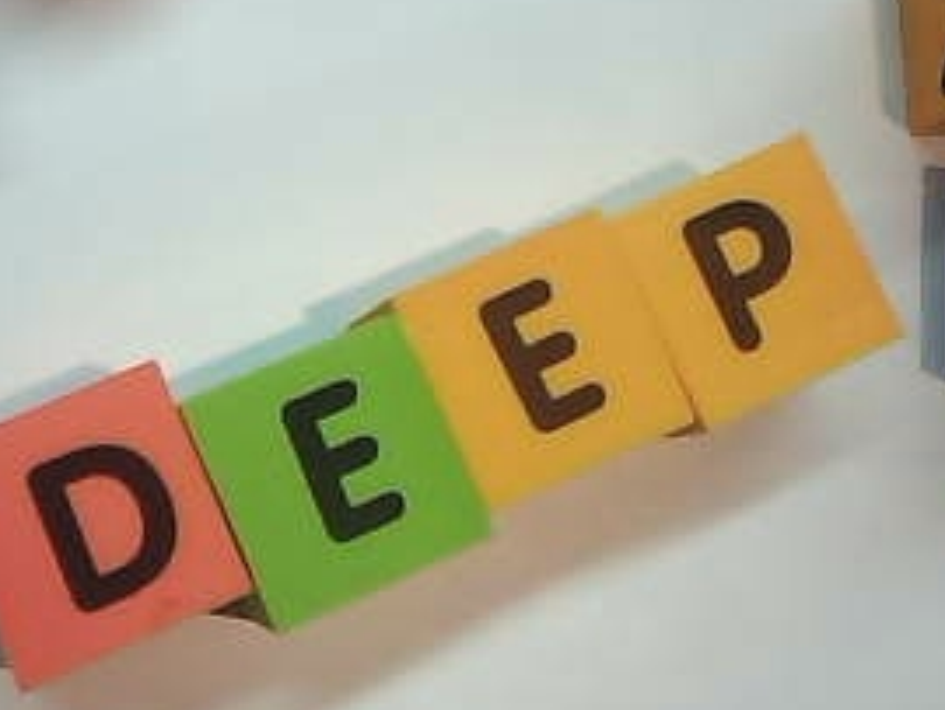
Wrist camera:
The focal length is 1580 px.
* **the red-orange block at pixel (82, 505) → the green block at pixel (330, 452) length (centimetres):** 5.1
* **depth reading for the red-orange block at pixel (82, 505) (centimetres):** 31.3
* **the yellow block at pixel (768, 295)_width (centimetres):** 4.8
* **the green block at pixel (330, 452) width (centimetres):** 4.7
